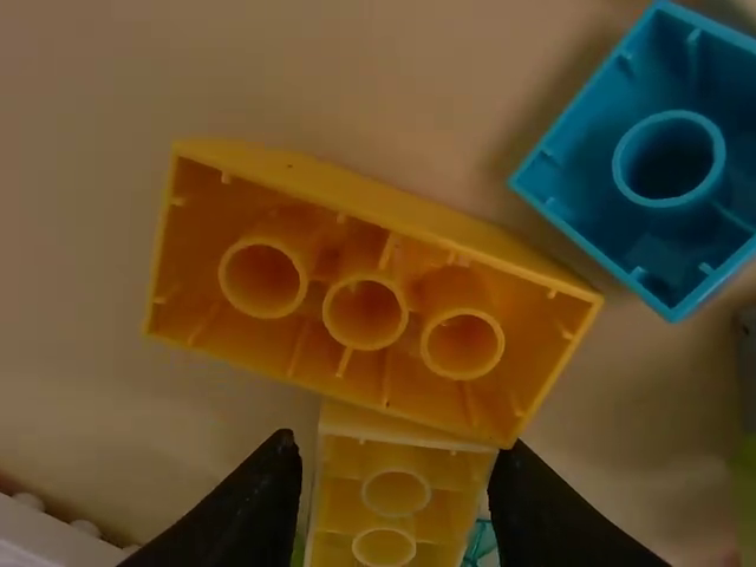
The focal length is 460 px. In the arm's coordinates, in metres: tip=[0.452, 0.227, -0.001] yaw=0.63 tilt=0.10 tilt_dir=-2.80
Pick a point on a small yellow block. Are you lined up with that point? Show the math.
Small yellow block: pixel (339, 520)
Where the gripper would land: (390, 455)
Gap right in the image ≈ -0.009 m
Gap up in the image ≈ -0.007 m
Image right, in the arm's axes = (cos(yaw), sin(yaw)) = (cos(0.63), sin(0.63)) = (0.808, 0.589)
Image up, in the arm's axes = (-sin(yaw), cos(yaw)) = (-0.589, 0.808)
Move = gap right · image right + gap up · image up = -0.009 · (0.808, 0.589) + (-0.007) · (-0.589, 0.808) = (-0.003, -0.011) m
Target = tip + move = (0.452, 0.227) + (-0.003, -0.011) = (0.449, 0.216) m
Length of the move = √((-0.003)² + (-0.011)²) = 0.011 m
Lined up (within 0.02 m)? 0.011 < 0.02, so yes
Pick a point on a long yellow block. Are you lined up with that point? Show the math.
Long yellow block: pixel (356, 199)
Where the gripper would land: (390, 455)
Gap right in the image ≈ -0.004 m
Gap up in the image ≈ 0.055 m
Image right, in the arm's axes = (cos(yaw), sin(yaw)) = (cos(0.63), sin(0.63)) = (0.808, 0.589)
Image up, in the arm's axes = (-sin(yaw), cos(yaw)) = (-0.589, 0.808)
Move = gap right · image right + gap up · image up = -0.004 · (0.808, 0.589) + 0.055 · (-0.589, 0.808) = (-0.036, 0.042) m
Target = tip + move = (0.452, 0.227) + (-0.036, 0.042) = (0.416, 0.269) m
Length of the move = √((-0.036)² + 0.042²) = 0.055 m
Lined up (within 0.02 m)? 0.055 ≥ 0.02, so no
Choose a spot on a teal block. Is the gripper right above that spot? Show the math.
Teal block: pixel (591, 142)
Where the gripper would land: (390, 455)
Gap right in the image ≈ 0.031 m
Gap up in the image ≈ 0.061 m
Image right, in the arm's axes = (cos(yaw), sin(yaw)) = (cos(0.63), sin(0.63)) = (0.808, 0.589)
Image up, in the arm's axes = (-sin(yaw), cos(yaw)) = (-0.589, 0.808)
Move = gap right · image right + gap up · image up = 0.031 · (0.808, 0.589) + 0.061 · (-0.589, 0.808) = (-0.011, 0.068) m
Target = tip + move = (0.452, 0.227) + (-0.011, 0.068) = (0.441, 0.295) m
Length of the move = √((-0.011)² + 0.068²) = 0.069 m
Lined up (within 0.02 m)? 0.069 ≥ 0.02, so no
